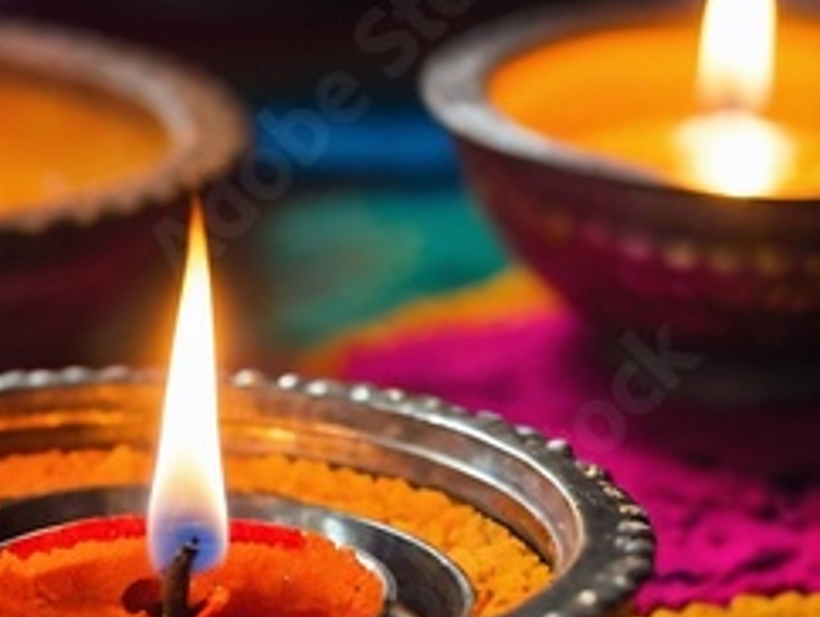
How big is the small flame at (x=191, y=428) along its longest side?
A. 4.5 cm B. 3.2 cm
B
